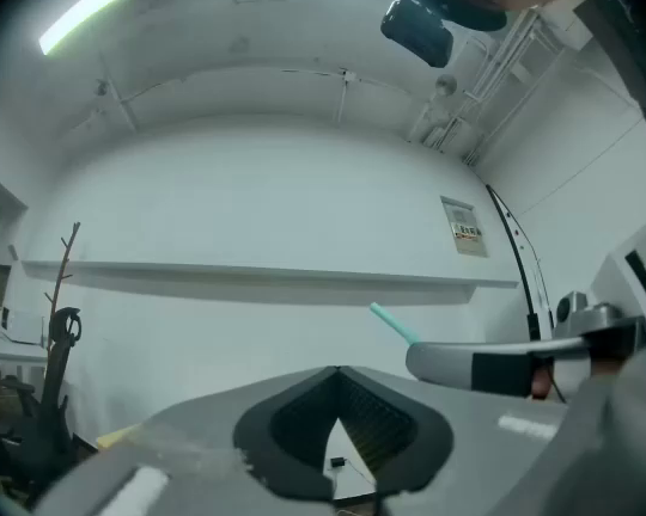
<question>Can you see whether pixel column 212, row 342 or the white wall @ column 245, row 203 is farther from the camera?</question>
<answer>white wall @ column 245, row 203</answer>
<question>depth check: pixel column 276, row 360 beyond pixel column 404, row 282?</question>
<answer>Nope.</answer>
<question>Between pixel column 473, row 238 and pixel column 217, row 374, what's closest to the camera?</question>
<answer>pixel column 217, row 374</answer>
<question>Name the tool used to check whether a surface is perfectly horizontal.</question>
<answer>A spirit level</answer>
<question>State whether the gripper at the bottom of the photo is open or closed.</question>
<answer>Open</answer>
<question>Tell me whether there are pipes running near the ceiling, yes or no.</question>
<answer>Yes</answer>
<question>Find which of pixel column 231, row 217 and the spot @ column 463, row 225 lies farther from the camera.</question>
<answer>spot @ column 463, row 225</answer>
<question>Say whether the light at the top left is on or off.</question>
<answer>On</answer>
